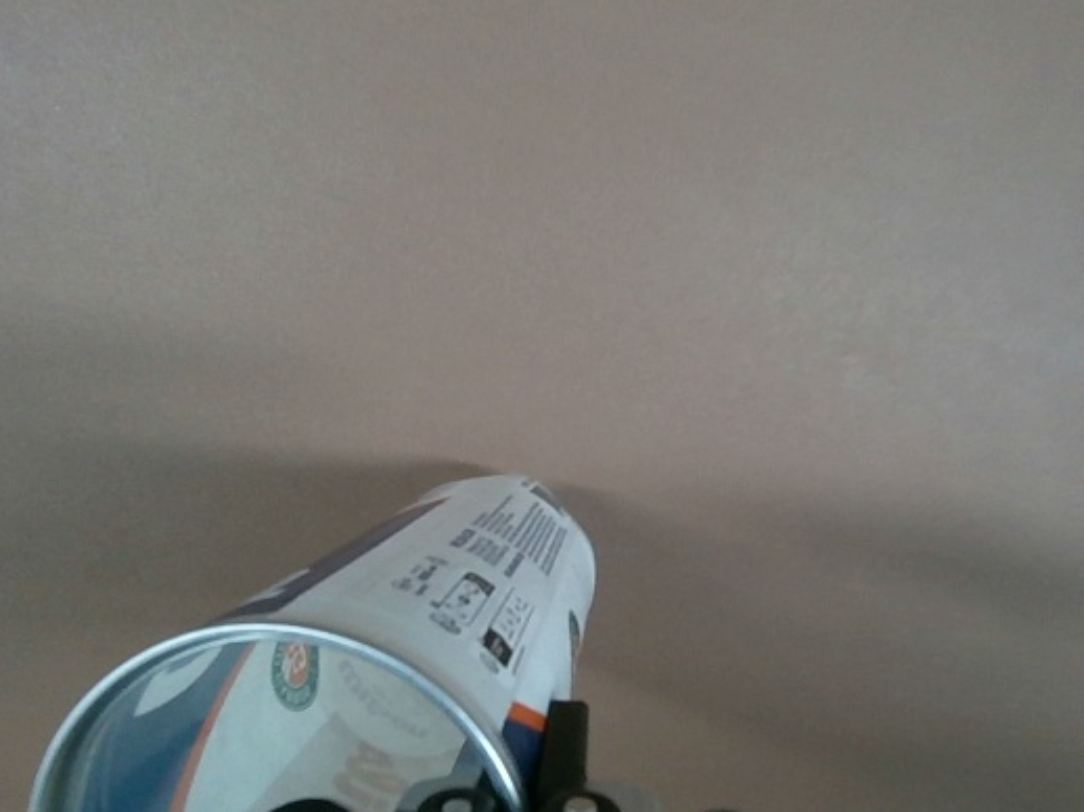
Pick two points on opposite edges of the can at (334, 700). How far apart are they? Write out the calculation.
Actual span: about 7.4 cm
Edges: (105, 680), (545, 719)
Span in the image = sqrt((545 - 105)^2 + (719 - 680)^2) = 442 px
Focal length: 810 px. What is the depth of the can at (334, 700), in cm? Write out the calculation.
Distance = focal length * actual span / span in the image = 810 * 7.4 / 442 = 13.6 cm
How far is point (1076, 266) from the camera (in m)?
0.352
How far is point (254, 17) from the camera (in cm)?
30.3
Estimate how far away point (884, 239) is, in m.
0.341
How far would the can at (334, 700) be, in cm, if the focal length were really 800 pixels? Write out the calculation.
Distance = focal length * actual span / span in the image = 800 * 7.4 / 442 = 13.4 cm
